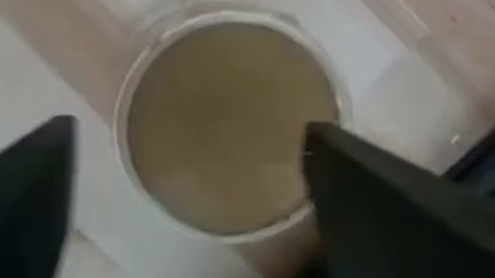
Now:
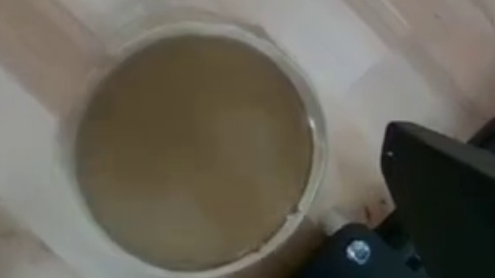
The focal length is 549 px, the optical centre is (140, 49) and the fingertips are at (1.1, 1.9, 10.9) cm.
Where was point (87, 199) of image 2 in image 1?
[138, 173]
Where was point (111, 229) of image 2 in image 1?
[160, 198]
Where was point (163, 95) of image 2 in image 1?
[207, 77]
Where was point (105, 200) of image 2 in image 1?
[155, 175]
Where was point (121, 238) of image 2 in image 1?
[168, 205]
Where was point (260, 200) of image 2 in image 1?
[286, 178]
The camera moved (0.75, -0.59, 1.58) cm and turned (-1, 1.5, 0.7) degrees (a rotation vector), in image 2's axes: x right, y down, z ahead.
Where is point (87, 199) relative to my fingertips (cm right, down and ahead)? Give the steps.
Same point in image 1: (138, 173)
Lens distortion: small
With the camera's turn undone = (138, 173) rotated by (1, -1.5, -0.7) degrees = (125, 163)
Shift in x = 125 - 87 = 38 px
Pixels from centre = 125 - 140 = -15 px
Depth = (focal length * move right - pixels from centre * move ahead) / shift = (549 * 0.75 - (-15) * 1.58) / 38 = (411.75 - (-23.7)) / 38 = 435.45 / 38 = 11.5 cm
Right of the camera = (x - centre x) * depth / focal length = (87 - 140) * 11.5 / 549 = -1.1 cm
Down from the camera = (y - centre y) * depth / focal length = (199 - 49) * 11.5 / 549 = 3.1 cm
Offset = (right, down, depth) - fingertips = (-1.1, 3.1, 11.5) - (1.1, 1.9, 10.9) = (-2.2, 1.2, 0.6) cm
Between the fingers? maybe
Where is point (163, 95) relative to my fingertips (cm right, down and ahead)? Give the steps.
Same point in image 1: (207, 77)
Lens distortion: small
With the camera's turn undone = (207, 77) rotated by (1, -1.5, -0.7) degrees = (193, 67)
Shift in x = 193 - 163 = 30 px
Pixels from centre = 193 - 140 = 53 px
Depth = (focal length * move right - pixels from centre * move ahead) / shift = (549 * 0.75 - 53 * 1.58) / 30 = (411.75 - 83.74) / 30 = 328.01 / 30 = 10.9 cm
Right of the camera = (x - centre x) * depth / focal length = (163 - 140) * 10.9 / 549 = 0.5 cm
Down from the camera = (y - centre y) * depth / focal length = (95 - 49) * 10.9 / 549 = 0.9 cm
Offset = (right, down, depth) - fingertips = (0.5, 0.9, 10.9) - (1.1, 1.9, 10.9) = (-0.6, -1.0, 0.0) cm
Between the fingers? yes
